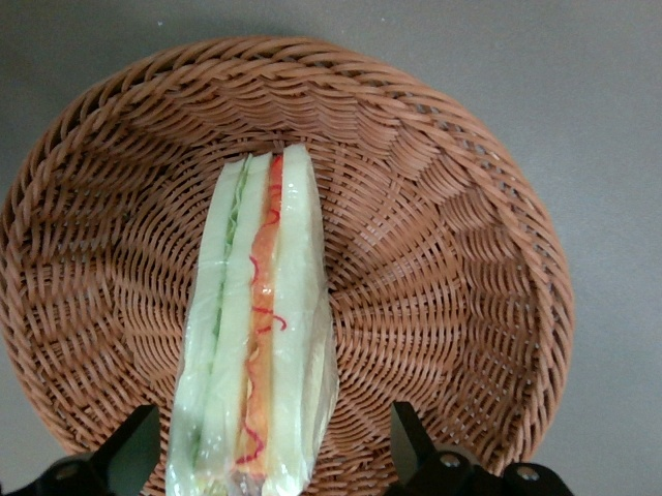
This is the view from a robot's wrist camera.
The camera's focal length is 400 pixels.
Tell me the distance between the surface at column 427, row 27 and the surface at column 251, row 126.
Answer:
approx. 102 millimetres
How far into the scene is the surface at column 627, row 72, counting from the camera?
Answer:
approx. 201 millimetres
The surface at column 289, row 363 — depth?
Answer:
approx. 148 millimetres
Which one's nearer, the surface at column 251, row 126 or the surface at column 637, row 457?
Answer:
the surface at column 251, row 126
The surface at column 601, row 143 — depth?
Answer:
approx. 212 millimetres
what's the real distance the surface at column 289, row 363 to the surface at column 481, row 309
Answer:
approx. 125 millimetres
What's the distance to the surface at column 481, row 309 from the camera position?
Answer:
approx. 224 millimetres
